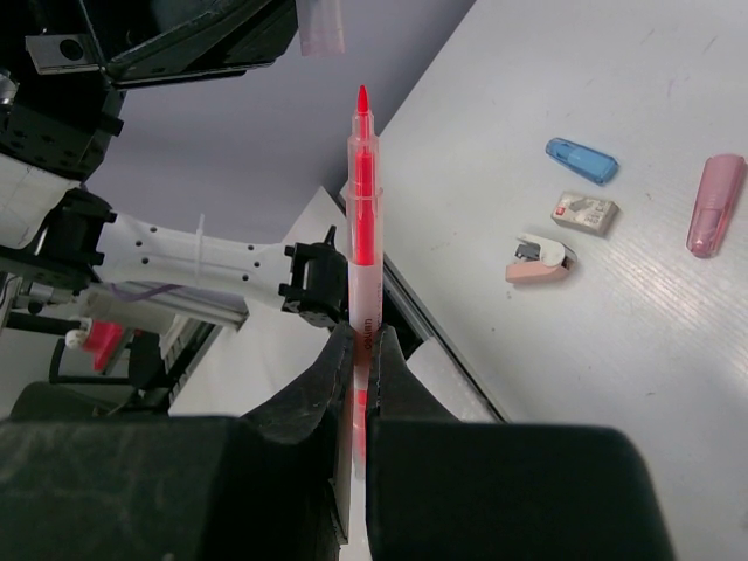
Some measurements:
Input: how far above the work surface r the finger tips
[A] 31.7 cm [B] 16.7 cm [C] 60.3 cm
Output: [A] 31.7 cm
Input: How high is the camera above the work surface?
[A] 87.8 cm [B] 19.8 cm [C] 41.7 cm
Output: [C] 41.7 cm
